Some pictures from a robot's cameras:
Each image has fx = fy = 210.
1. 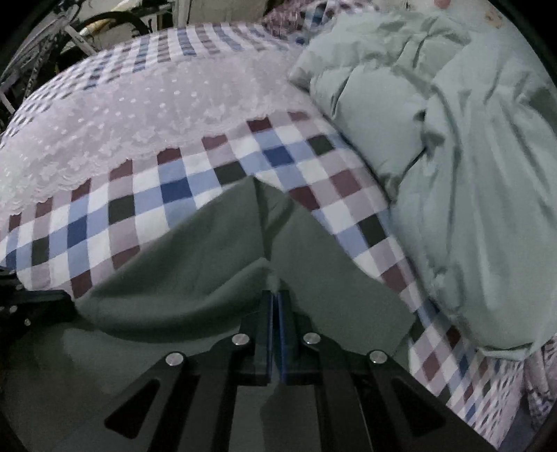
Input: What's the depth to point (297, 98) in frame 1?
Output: Approximately 255 mm
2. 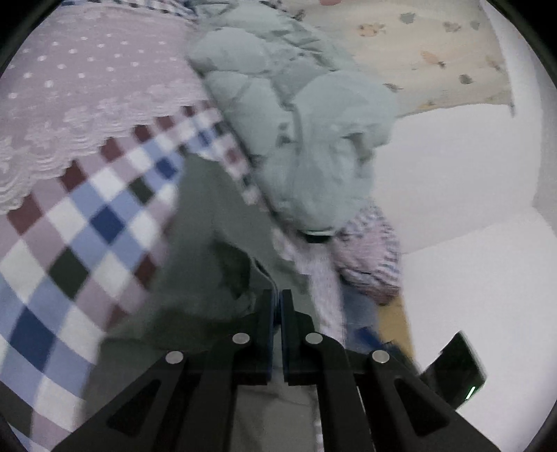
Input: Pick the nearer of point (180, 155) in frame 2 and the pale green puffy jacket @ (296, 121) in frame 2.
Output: Point (180, 155) in frame 2
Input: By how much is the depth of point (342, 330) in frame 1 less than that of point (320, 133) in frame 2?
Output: 164 mm
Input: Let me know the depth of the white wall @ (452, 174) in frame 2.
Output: Approximately 980 mm
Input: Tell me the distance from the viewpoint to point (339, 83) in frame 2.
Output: Approximately 338 mm
